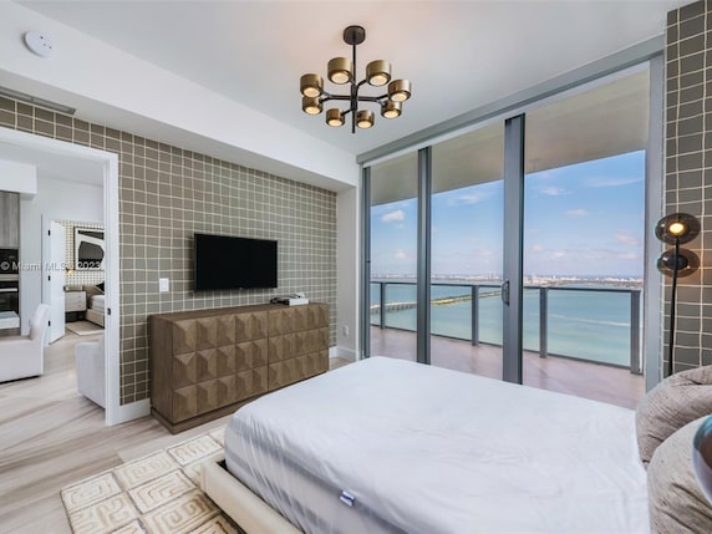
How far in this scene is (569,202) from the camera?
295cm

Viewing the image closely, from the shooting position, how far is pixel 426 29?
7.03 feet

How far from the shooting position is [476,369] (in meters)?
3.59

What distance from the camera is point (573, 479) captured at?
114 centimetres

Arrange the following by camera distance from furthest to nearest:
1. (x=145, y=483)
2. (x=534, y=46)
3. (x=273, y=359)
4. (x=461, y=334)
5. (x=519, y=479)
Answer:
(x=461, y=334), (x=273, y=359), (x=534, y=46), (x=145, y=483), (x=519, y=479)

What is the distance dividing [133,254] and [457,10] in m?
2.99

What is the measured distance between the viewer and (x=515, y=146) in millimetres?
3029

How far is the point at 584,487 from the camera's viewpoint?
1108 mm

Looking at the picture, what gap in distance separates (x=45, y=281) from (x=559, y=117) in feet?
23.4

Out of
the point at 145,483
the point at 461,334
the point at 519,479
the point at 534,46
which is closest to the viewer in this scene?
the point at 519,479

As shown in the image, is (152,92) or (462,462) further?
(152,92)

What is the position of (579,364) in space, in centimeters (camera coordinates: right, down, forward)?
(242, 106, 364)

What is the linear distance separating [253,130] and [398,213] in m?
1.97

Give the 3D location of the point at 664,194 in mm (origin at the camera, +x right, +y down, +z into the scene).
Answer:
(2010, -474, 2216)

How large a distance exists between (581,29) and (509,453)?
104 inches

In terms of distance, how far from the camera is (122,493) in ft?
5.83

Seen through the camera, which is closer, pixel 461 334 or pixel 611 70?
pixel 611 70

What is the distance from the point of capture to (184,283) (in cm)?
302

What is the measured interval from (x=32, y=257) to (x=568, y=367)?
740 cm

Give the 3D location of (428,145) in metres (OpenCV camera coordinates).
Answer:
(0.81, -1.38, 3.68)

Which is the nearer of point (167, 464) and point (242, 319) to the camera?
point (167, 464)

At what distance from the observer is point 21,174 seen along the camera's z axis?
4.22m

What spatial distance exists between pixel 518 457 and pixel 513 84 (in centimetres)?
284
